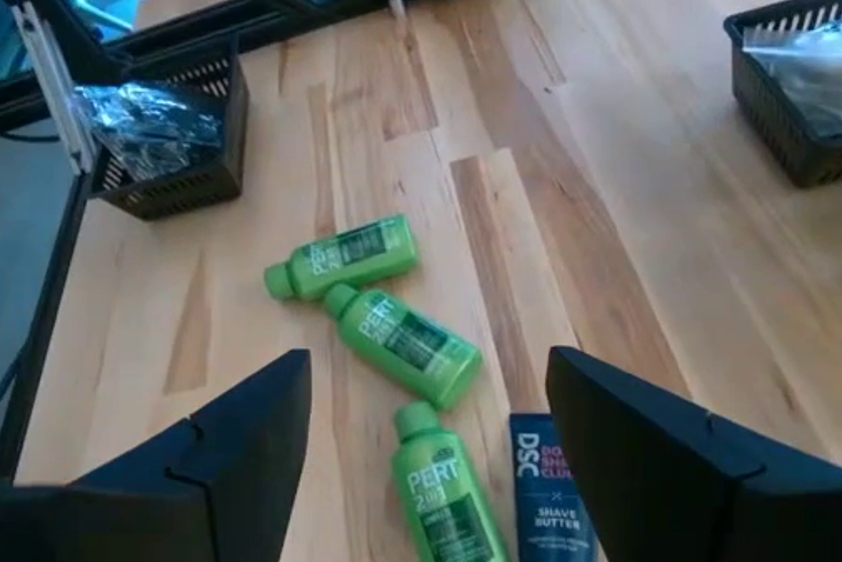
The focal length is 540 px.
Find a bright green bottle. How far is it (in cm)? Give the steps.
Pixel: (355, 257)
Edge pixels: (266, 287), (412, 239)
Span in pixels = √((412 − 266)² + (287 − 239)²) = 154 px
Actual span ≈ 9.7 cm
Depth = focal length × actual span ÷ span in pixels = 540 × 9.7 ÷ 154 = 34.0 cm
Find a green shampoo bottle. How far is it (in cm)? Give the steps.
Pixel: (456, 534)
Edge pixels: (404, 506), (479, 483)
Span in pixels = √((479 − 404)² + (506 − 483)²) = 78 px
Actual span ≈ 3.6 cm
Depth = focal length × actual span ÷ span in pixels = 540 × 3.6 ÷ 78 = 24.9 cm
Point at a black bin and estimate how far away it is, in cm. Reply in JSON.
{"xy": [822, 159], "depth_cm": 27.6}
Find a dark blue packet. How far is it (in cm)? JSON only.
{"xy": [556, 532], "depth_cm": 23.2}
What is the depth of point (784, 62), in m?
0.281
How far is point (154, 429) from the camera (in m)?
0.331
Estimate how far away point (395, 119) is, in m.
0.425
